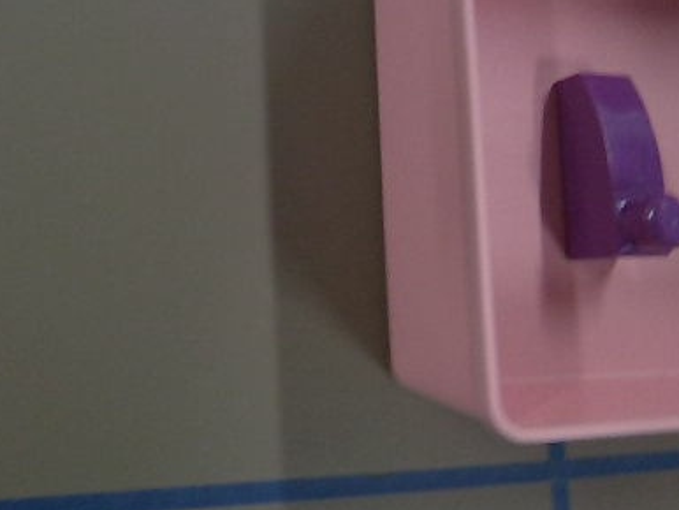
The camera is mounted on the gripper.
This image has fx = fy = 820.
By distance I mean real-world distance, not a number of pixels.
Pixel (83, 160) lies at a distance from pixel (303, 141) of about 10.2 cm.
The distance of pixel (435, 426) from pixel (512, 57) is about 19.0 cm.
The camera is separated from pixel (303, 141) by 38.3 cm.
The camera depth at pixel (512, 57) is 42.3 cm.
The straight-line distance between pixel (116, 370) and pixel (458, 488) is 17.5 cm.
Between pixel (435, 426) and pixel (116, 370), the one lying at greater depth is pixel (435, 426).
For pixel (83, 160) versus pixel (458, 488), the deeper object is pixel (458, 488).
